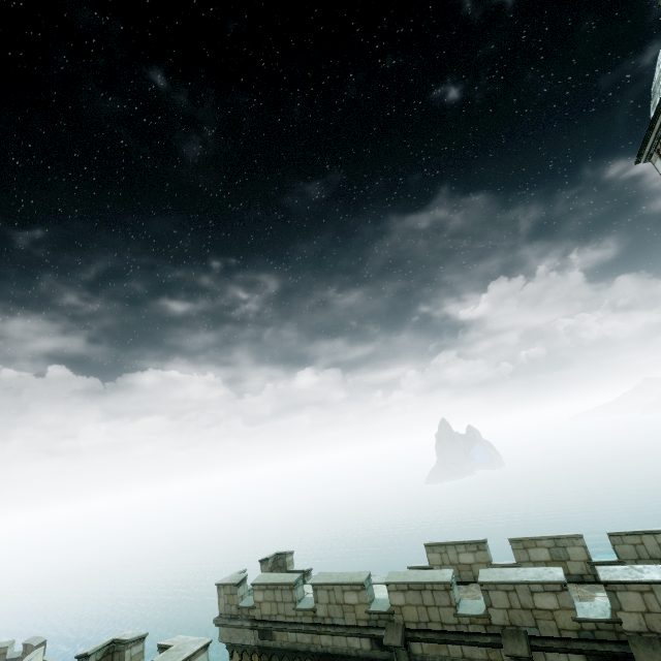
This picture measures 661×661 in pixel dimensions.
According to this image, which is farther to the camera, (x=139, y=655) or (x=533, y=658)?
(x=139, y=655)

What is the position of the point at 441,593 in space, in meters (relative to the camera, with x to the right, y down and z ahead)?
(3.38, 7.99, 10.05)

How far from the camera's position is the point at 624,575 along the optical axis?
8258mm

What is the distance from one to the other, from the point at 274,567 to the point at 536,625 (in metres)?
12.1

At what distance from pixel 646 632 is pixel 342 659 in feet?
29.1

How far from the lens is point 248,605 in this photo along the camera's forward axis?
44.0 ft

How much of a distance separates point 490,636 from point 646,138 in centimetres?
2260

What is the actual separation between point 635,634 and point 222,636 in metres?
14.2

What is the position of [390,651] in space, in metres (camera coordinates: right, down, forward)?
(1.91, 10.12, 10.43)

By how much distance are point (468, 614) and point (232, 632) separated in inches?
386

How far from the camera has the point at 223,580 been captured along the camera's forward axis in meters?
14.4

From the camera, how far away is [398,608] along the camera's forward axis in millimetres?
10570

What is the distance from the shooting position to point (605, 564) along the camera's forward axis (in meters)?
10.8

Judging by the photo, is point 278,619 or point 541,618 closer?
point 541,618

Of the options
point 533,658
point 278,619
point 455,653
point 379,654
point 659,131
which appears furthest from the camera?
point 659,131

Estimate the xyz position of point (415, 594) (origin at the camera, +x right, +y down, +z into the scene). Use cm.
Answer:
(268, 830, 1040)

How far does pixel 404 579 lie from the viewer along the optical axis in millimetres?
10711

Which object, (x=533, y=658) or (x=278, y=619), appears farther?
(x=278, y=619)

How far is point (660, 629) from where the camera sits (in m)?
7.68

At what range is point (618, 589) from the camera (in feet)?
26.8

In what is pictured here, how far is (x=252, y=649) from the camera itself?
43.0 feet

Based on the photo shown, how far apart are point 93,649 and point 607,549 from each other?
4331 inches

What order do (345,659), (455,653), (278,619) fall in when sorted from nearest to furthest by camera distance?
(455,653)
(345,659)
(278,619)
